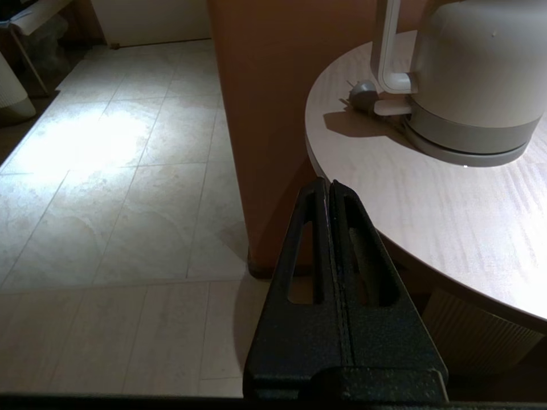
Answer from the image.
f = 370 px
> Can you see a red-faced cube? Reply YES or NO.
NO
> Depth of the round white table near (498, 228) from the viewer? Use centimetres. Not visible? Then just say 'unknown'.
Approximately 33cm
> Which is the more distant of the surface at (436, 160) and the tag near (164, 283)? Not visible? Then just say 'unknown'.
unknown
